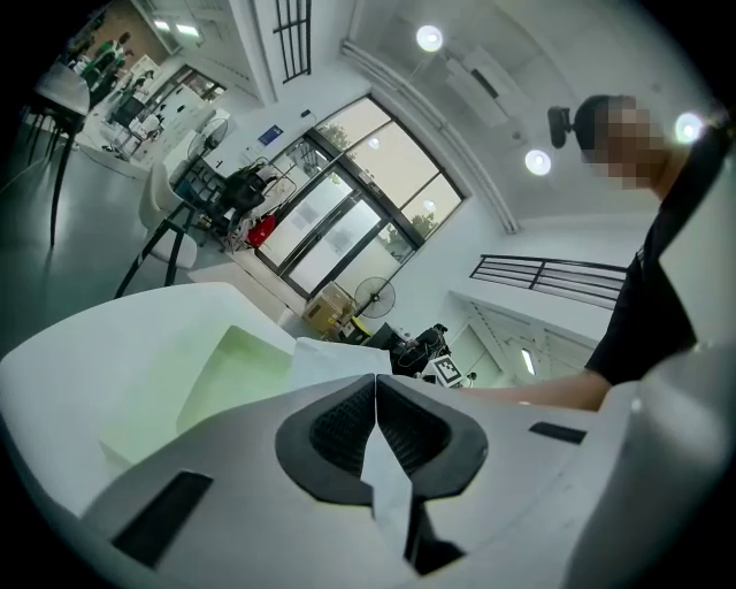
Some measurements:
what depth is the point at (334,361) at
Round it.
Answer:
29 centimeters
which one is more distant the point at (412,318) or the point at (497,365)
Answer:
the point at (497,365)
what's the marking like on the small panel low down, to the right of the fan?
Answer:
it has a blocky black and white square pattern, like a printed marker.
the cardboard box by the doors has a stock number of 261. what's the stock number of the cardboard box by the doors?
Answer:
its stock number is 261.
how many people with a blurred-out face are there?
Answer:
just one
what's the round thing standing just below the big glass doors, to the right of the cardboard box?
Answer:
it's a fan on the floor with a round wire cage.
